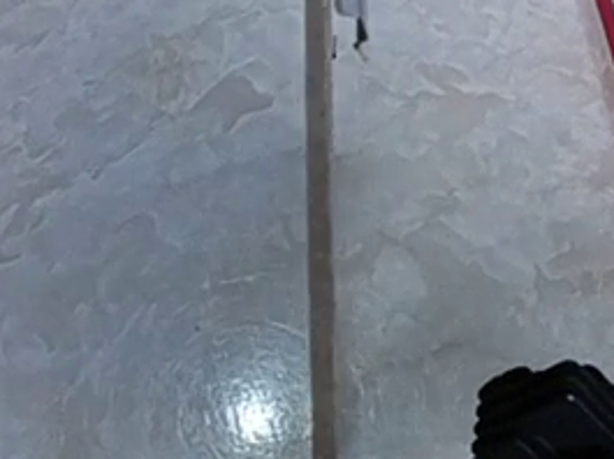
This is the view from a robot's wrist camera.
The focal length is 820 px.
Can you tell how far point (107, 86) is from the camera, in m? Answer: ~0.425 m.
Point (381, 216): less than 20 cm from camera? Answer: No.
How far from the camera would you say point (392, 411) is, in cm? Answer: ~37.0 cm.
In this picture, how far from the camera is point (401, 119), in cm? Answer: ~42.0 cm.
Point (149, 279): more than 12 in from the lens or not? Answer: Yes.
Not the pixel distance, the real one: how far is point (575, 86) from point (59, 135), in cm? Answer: ~27.9 cm.
